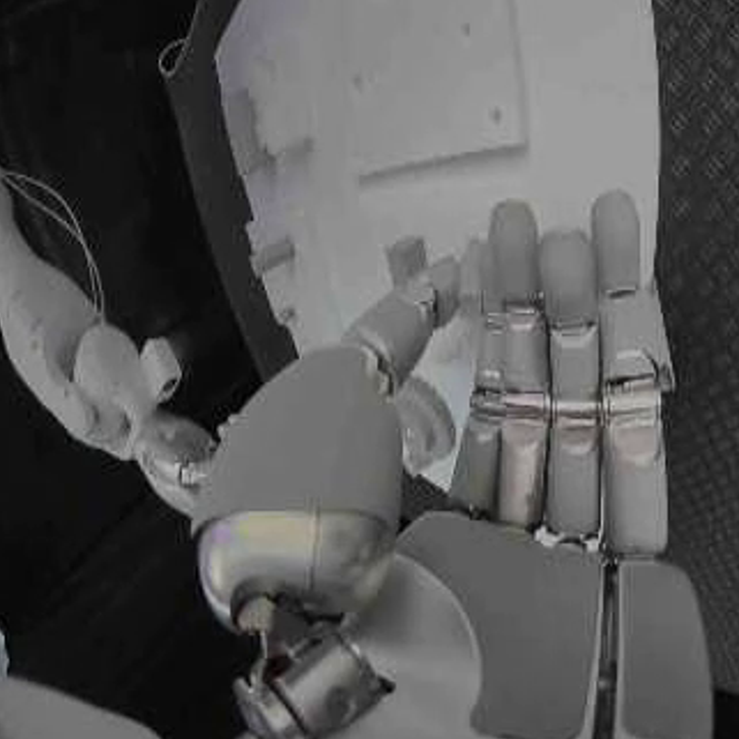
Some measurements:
[INFO] camera range to the spot at pixel (544,84) (centimetres): 8
[INFO] the spot at pixel (360,155) observed depth (centimetres): 16
[INFO] depth to the spot at pixel (553,100) (centimetres): 8
[INFO] camera depth of the spot at pixel (238,35) (centimetres): 22
[INFO] the spot at pixel (330,17) or the spot at pixel (480,127) farther away: spot at pixel (330,17)
[INFO] depth reading for the spot at pixel (643,178) (centimetres): 7
[INFO] direct distance the spot at pixel (553,100)–the spot at pixel (330,17) (centimetres): 13
